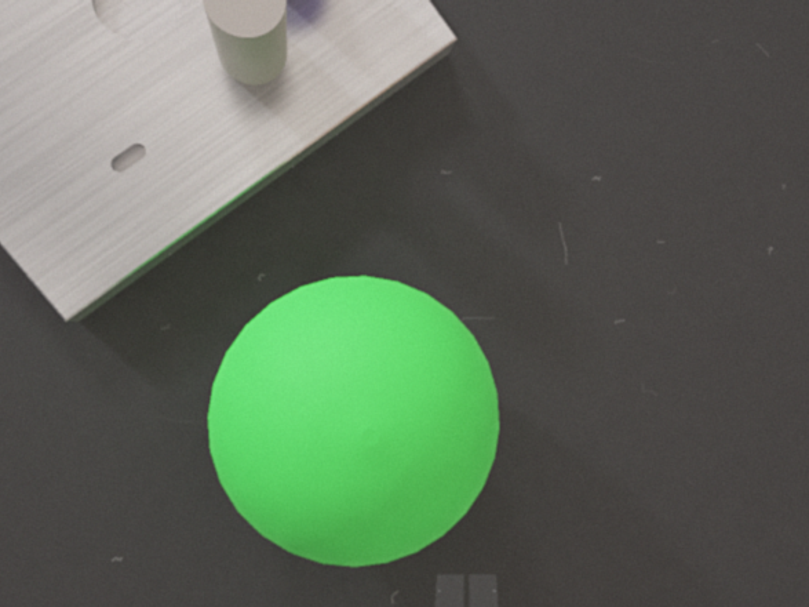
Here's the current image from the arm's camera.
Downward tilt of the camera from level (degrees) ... 82 degrees
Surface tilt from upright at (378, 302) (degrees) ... 36 degrees
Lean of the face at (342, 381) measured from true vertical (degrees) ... 67 degrees
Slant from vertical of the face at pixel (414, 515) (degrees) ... 53 degrees
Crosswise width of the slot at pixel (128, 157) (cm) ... 0.4 centimetres
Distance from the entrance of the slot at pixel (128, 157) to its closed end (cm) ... 0.4 centimetres
